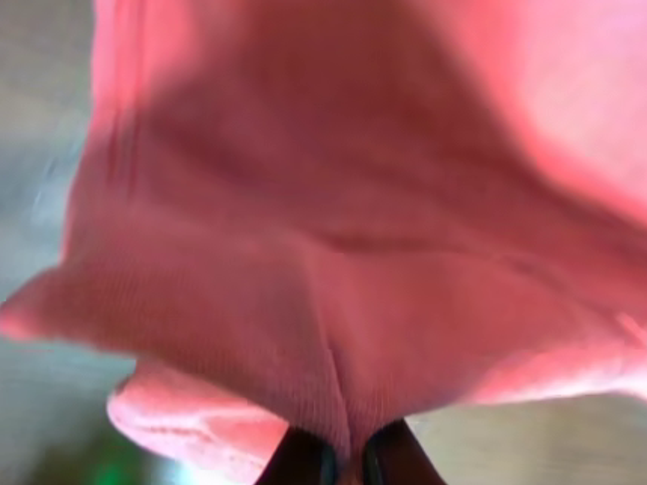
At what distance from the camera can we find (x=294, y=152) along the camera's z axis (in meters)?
0.19

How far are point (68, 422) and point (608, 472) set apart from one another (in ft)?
0.95

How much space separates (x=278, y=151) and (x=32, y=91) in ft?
0.30

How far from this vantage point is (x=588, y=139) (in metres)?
0.20

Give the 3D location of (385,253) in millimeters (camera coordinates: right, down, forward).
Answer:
(24, 4, 188)

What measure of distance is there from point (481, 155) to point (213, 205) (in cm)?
11.0

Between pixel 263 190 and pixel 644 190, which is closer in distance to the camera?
pixel 263 190

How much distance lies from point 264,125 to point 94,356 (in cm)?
12.2

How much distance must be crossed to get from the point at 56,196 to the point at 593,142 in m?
0.22

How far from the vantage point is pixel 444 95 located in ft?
0.64

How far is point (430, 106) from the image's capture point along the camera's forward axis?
0.19 meters

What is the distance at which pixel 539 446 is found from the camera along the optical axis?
265 mm

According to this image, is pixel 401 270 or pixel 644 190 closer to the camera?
pixel 401 270

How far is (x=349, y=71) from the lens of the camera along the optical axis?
18.8 cm

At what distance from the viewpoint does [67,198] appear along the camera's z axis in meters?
0.19

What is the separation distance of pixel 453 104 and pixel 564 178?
61 millimetres

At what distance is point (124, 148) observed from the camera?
0.18m

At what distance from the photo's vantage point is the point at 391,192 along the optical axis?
19.5cm

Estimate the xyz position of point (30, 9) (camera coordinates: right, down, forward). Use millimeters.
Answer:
(-102, -81, 173)

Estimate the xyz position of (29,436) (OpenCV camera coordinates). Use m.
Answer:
(-0.128, 0.084, 0.219)

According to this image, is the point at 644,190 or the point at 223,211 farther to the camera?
the point at 644,190
